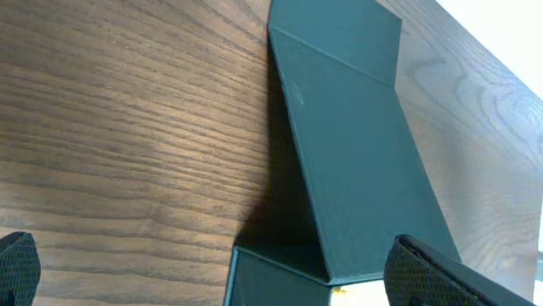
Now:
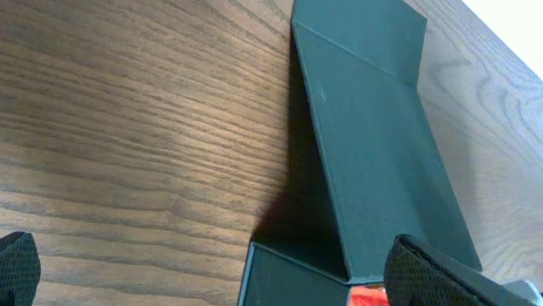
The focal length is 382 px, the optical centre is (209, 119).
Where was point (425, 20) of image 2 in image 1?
[400, 20]
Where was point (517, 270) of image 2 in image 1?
[499, 262]
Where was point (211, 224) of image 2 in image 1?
[193, 230]
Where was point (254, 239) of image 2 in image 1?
[237, 243]
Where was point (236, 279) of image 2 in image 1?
[221, 284]
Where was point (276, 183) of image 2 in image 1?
[258, 187]
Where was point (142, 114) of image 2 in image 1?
[119, 123]
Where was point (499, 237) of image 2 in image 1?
[480, 230]
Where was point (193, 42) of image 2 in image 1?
[170, 50]
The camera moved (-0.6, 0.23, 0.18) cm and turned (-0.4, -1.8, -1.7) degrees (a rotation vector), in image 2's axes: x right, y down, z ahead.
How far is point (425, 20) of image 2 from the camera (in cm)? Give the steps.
Match in image 1: (400, 20)
Lens distortion: small
Corrected for the turn = (400, 20) rotated by (0.4, 1.8, 1.7) degrees = (419, 21)
Disparity in x = 419 - 425 = -6 px, too small to triangulate
Depth ≈ 40.7 cm
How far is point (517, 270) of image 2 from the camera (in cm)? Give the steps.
Match in image 1: (499, 262)
Lens distortion: small
Corrected for the turn = (499, 262) rotated by (0.4, 1.8, 1.7) degrees = (513, 271)
Disparity in x = 513 - 517 = -4 px, too small to triangulate
Depth ≈ 65.7 cm
